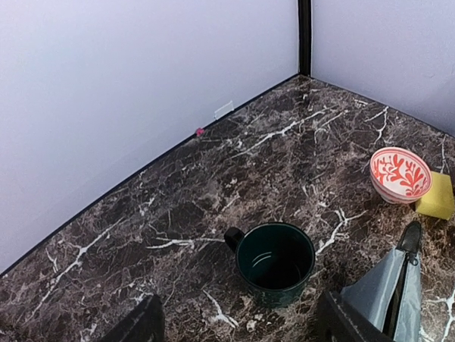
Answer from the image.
(1) Scanning the photo from top to bottom, which of the sponge or the dark green cup would you reach last?
Solution: the dark green cup
(2) Gripper yanks the sponge sideways, camera view: which way does it go, left or right?
Solution: left
(3) In the camera's image, would moving the sponge straight to the right head it toward the dark green cup?
Solution: no
